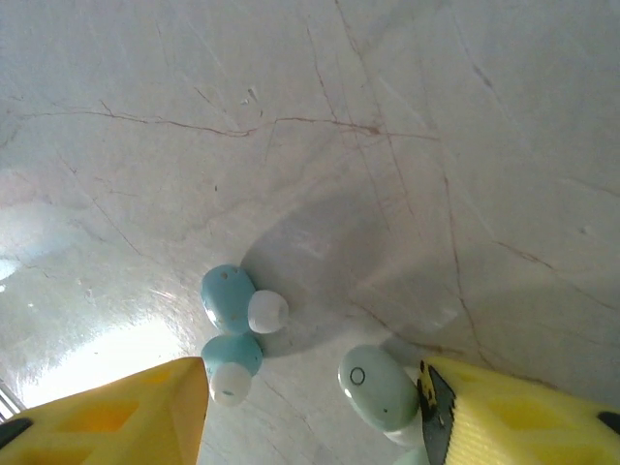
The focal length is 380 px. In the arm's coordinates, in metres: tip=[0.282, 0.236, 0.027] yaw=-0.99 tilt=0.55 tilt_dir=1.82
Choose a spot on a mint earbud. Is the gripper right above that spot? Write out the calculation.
Mint earbud: pixel (380, 388)
Spot straight below the gripper: (341, 342)
Gap right in the picture ≈ 0.016 m
Gap up in the picture ≈ -0.001 m
Picture right, in the arm's axes = (cos(yaw), sin(yaw)) = (cos(-0.99), sin(-0.99)) = (0.549, -0.836)
Picture up, in the arm's axes = (-sin(yaw), cos(yaw)) = (0.836, 0.549)
Move = gap right × picture right + gap up × picture up = 0.016 × (0.549, -0.836) + (-0.001) × (0.836, 0.549) = (0.008, -0.014) m
Target = tip + move = (0.282, 0.236) + (0.008, -0.014) = (0.290, 0.222) m
Distance to move = √(0.008² + (-0.014)²) = 0.016 m
Lined up (within 0.02 m)? 0.016 < 0.02, so yes
